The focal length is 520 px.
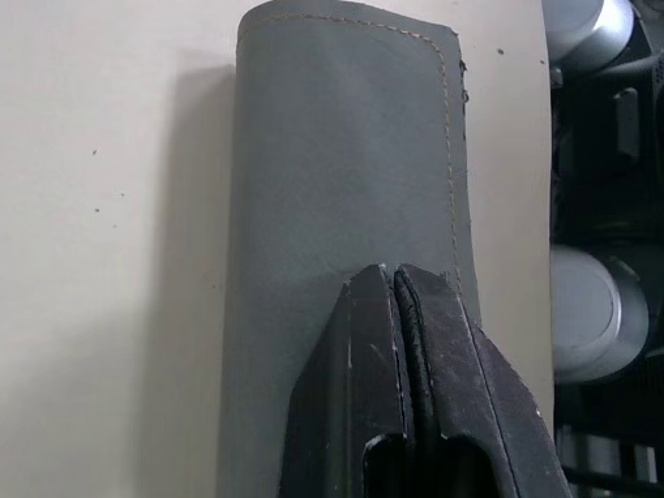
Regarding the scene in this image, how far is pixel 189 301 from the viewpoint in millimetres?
122

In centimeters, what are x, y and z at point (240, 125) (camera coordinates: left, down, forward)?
(2.0, -2.7, 11.4)

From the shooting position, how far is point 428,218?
0.369ft

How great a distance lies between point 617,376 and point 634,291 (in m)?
0.056

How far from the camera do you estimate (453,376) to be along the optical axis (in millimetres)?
65

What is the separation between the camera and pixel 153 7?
0.445 feet

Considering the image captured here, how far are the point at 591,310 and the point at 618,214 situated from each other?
68 mm

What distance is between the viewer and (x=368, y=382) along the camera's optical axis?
0.064 metres

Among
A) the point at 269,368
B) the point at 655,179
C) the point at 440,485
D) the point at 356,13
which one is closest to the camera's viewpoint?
the point at 440,485

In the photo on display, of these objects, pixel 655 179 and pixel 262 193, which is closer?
pixel 262 193

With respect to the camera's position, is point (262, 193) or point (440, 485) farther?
point (262, 193)

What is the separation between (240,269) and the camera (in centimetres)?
10.4

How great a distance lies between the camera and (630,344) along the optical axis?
31.0 cm

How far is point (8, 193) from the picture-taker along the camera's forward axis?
114 mm

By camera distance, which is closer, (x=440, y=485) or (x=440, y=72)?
(x=440, y=485)

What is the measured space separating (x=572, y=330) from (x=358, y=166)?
257 mm

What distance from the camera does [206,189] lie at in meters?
0.130

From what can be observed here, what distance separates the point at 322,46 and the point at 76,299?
78 millimetres

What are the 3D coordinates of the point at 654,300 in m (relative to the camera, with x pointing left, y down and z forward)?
(-0.203, 0.033, 0.319)

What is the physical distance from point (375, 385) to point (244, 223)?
53mm

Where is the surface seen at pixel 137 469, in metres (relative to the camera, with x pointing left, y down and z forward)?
(0.041, 0.047, 0.111)

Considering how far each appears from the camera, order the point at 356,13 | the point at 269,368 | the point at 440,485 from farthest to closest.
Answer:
the point at 356,13 > the point at 269,368 > the point at 440,485
